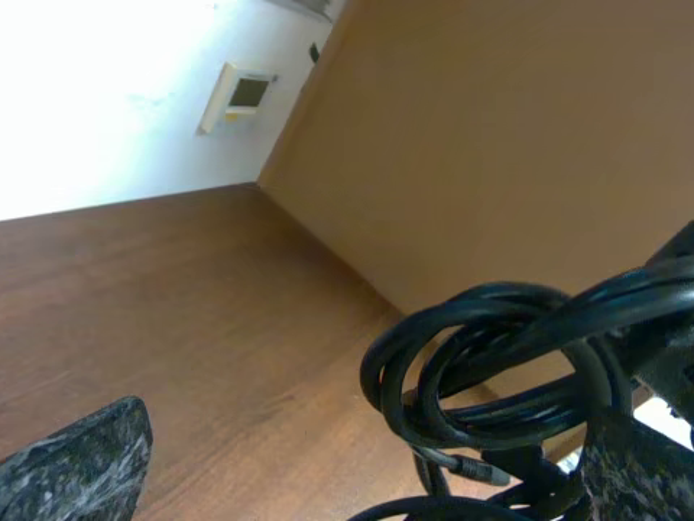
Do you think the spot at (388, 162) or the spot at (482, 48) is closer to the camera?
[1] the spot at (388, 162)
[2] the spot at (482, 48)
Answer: 2
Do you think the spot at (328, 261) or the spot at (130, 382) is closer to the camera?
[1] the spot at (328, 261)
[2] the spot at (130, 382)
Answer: 2
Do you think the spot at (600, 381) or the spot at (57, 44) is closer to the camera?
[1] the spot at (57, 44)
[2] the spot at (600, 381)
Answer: 2
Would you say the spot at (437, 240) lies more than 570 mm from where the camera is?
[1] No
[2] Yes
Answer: 2
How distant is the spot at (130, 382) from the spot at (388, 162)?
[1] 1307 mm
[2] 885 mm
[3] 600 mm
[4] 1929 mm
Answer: 3
